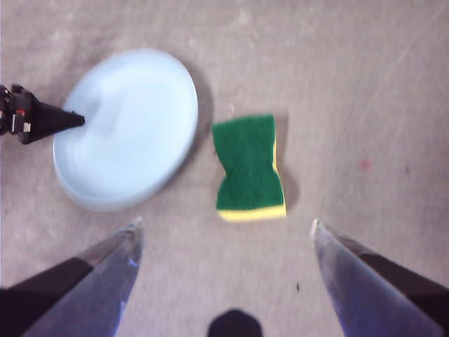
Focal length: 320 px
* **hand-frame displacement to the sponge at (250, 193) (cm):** 2.0 right; 6.0 down; 15.7 forward
